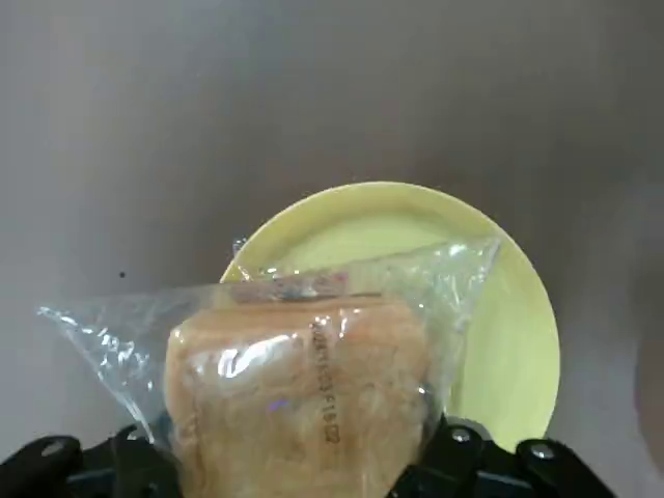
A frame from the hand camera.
**Question:** Work out whether the bread pack at (300, 380) or the yellow plate at (497, 341) is the more distant one.
**Answer:** The yellow plate.

**Question:** What distance separates the point at (137, 23) from the camera? A rough figure will do. Say it as you would aloud.
**Answer:** Twenty-three centimetres.

**Question:** The point at (344, 217) — depth? A rough figure will do. Say it as you would aloud.
**Answer:** Twenty-two centimetres.

**Question:** Give me the depth of the point at (405, 168). A rough figure will do. Say it as you would aloud.
**Answer:** Twenty-three centimetres.

**Question:** What distance separates the bread pack at (300, 380) from the yellow plate at (497, 341)? A rough figure will do. Say it as you would aloud.
**Answer:** Fifteen centimetres.

**Question:** Is the point at (648, 335) less than 50 centimetres away from where the picture was taken?
**Answer:** Yes.

